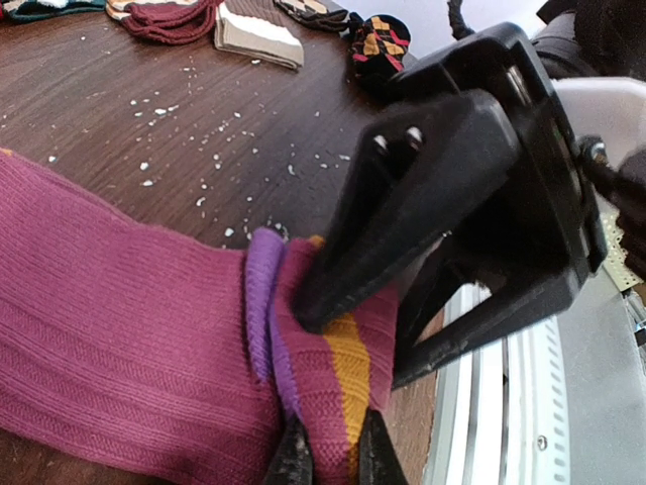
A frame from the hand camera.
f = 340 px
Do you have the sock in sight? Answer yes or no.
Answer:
Yes.
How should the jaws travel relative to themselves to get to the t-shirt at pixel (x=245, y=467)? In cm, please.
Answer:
No t-shirt in view, so I can't say.
